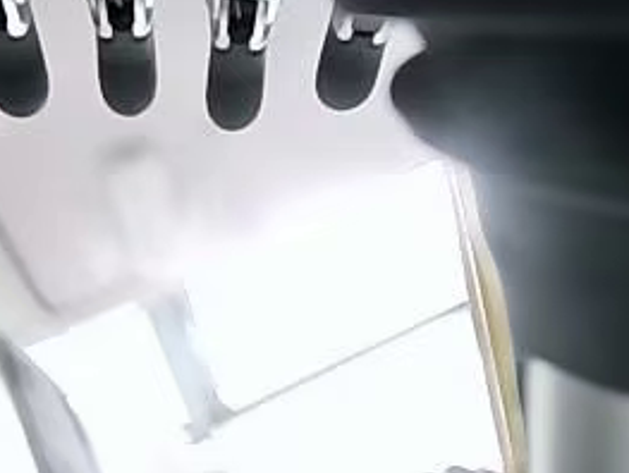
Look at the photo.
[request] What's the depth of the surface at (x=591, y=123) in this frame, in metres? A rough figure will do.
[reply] ~0.06 metres
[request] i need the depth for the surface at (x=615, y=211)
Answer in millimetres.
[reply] ~65 millimetres
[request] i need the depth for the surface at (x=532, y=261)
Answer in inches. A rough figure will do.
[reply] ~3 inches
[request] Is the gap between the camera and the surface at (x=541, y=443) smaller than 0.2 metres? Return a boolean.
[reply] true
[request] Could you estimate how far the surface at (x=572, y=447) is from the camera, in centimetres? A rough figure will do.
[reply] ~8 centimetres
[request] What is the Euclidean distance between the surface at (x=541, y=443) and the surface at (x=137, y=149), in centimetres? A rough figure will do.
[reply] ~85 centimetres
